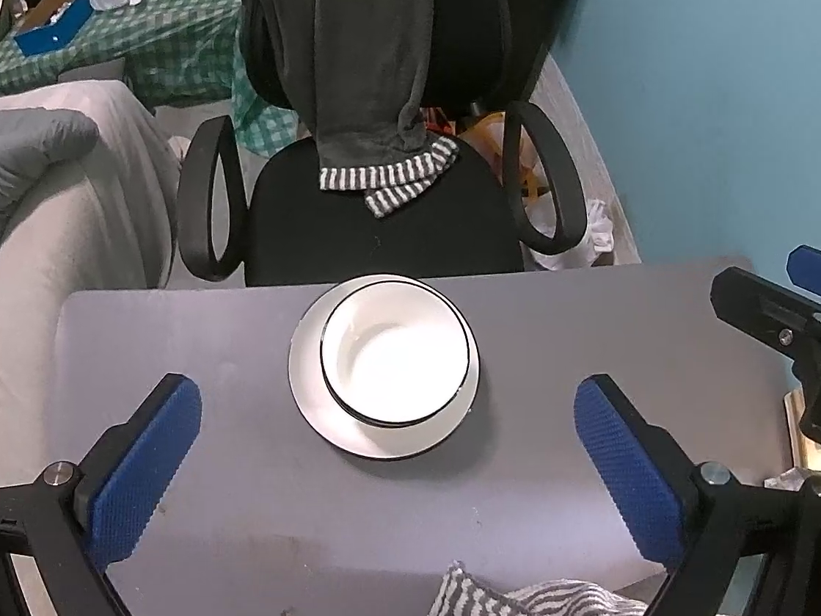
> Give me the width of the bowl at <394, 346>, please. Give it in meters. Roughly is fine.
0.11m.
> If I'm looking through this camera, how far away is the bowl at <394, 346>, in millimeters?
328mm.
